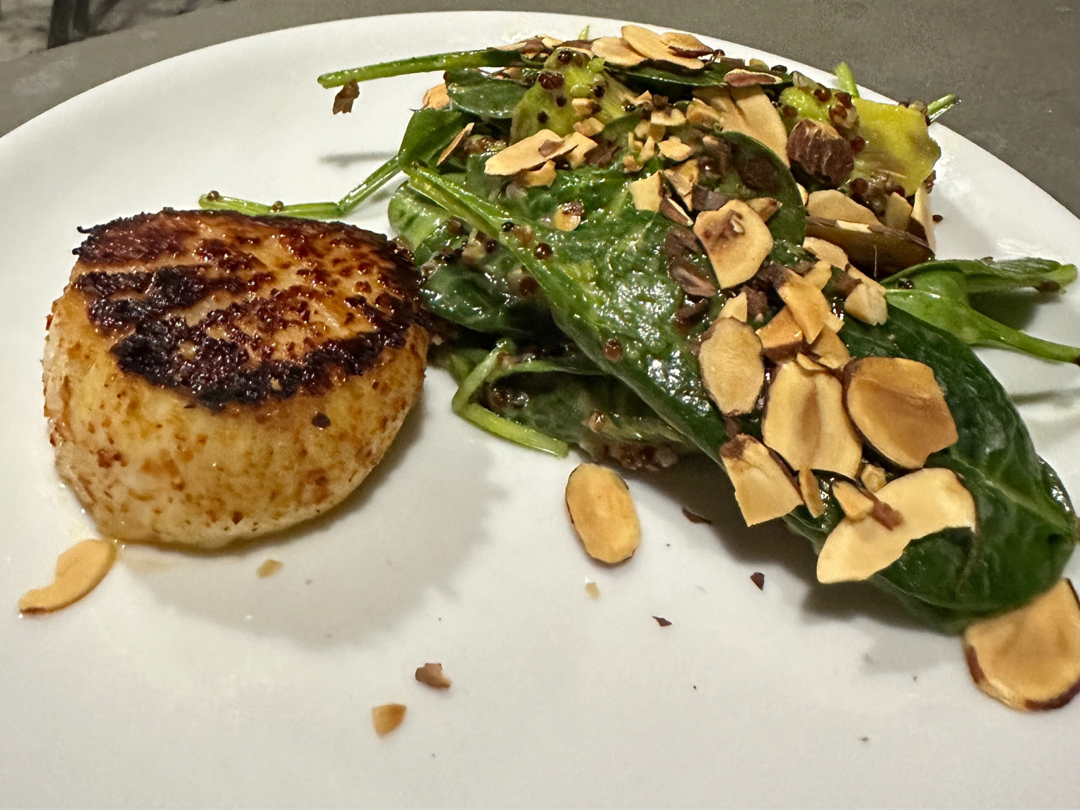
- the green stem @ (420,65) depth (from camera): 17.5cm
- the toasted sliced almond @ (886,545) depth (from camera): 13.3cm
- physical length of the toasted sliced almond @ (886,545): 2.0cm
